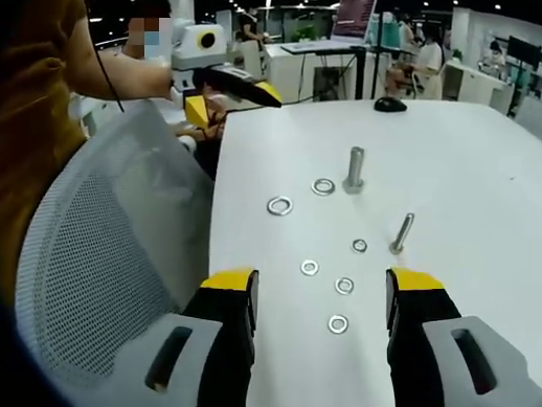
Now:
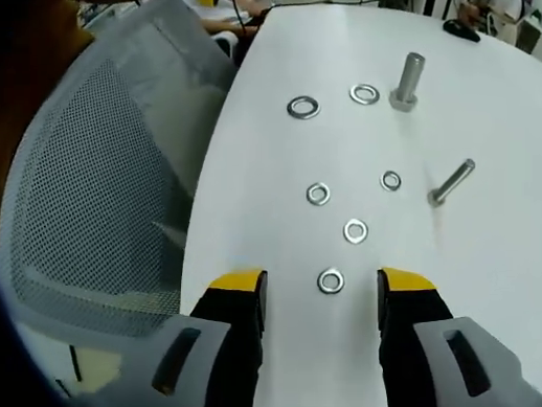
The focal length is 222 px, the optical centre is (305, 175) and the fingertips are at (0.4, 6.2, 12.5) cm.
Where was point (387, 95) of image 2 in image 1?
[341, 184]
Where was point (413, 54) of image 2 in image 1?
[355, 148]
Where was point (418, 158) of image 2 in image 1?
[375, 224]
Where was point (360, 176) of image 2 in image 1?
[336, 247]
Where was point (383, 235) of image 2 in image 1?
[365, 284]
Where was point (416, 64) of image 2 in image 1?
[359, 155]
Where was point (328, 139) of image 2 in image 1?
[304, 226]
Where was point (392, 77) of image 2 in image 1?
[342, 169]
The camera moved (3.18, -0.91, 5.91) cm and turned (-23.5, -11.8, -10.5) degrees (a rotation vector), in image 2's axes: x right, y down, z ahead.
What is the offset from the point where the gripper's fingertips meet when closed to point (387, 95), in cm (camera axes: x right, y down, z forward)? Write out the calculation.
Same point in image 1: (341, 184)
Lens distortion: too large to triangulate
Estimated depth ≈ 23.4 cm
Right of the camera ≈ 9.5 cm
Down from the camera ≈ -9.3 cm
From the fingertips = (right, down, depth) − fingertips = (9.5, -9.3, 23.4) − (0.4, 6.2, 12.5) = (9.1, -15.5, 10.9) cm
If I closed now, would that point be between the fingertips? no
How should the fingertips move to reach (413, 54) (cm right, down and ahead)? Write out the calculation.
Same point in image 1: (355, 148)
Lens distortion: too large to triangulate
Estimated depth ≈ 17.2 cm
Right of the camera ≈ 10.3 cm
Down from the camera ≈ -11.6 cm
From the fingertips = (right, down, depth) − fingertips = (10.3, -11.6, 17.2) − (0.4, 6.2, 12.5) = (9.9, -17.8, 4.7) cm
If I closed now, would that point be between the fingertips? no
